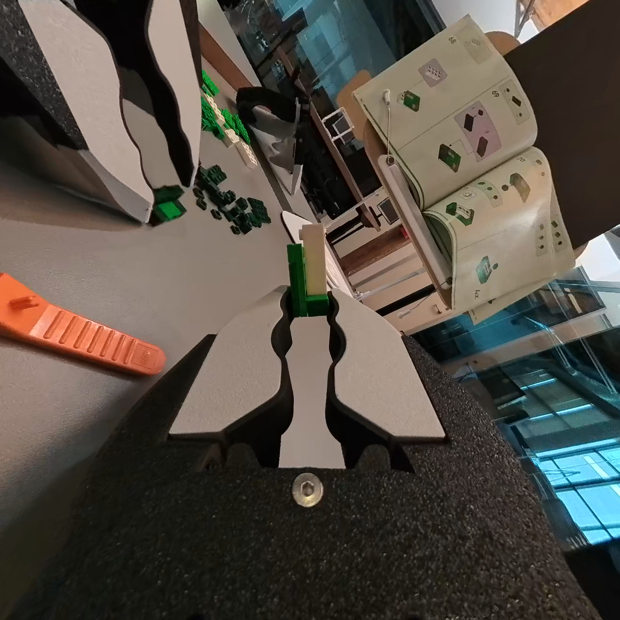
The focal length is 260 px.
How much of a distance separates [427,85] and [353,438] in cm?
45.6

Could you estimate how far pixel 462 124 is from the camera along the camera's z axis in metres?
0.340

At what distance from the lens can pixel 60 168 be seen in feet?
0.432

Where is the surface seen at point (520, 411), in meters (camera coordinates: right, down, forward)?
(3.748, 1.818, 4.641)

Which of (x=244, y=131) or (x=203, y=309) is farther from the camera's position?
(x=244, y=131)

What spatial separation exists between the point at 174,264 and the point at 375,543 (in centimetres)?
17.4

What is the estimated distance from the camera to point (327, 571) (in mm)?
40

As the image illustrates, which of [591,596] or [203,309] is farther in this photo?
[591,596]

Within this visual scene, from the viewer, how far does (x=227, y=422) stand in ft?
0.213

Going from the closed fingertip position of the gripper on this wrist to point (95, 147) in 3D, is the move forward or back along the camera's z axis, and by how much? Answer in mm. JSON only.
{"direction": "back", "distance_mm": 34}

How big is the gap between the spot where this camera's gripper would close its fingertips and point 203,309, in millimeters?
78

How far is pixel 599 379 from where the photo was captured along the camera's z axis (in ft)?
14.551

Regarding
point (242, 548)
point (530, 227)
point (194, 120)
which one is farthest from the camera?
point (530, 227)

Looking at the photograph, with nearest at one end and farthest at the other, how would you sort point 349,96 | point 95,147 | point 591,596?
point 95,147
point 591,596
point 349,96

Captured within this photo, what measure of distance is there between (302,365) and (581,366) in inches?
257.68

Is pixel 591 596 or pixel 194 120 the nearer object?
pixel 194 120

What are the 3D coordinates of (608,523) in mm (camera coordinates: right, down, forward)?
(4013, 2864, 3493)

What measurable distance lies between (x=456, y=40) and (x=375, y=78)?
0.364 feet

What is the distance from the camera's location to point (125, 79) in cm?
14.0

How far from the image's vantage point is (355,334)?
0.095m

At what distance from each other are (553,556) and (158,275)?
0.599 ft

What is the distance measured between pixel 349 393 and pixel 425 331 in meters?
3.924

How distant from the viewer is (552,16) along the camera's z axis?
270.6 cm

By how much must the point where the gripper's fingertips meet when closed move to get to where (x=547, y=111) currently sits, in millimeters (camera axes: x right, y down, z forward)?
(318, -256, 206)

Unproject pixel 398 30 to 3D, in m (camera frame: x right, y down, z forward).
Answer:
(1.144, -3.609, 3.359)

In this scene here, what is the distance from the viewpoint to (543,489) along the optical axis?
113.85 inches

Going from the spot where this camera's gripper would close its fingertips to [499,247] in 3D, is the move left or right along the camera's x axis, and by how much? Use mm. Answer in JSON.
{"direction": "right", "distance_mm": 263}
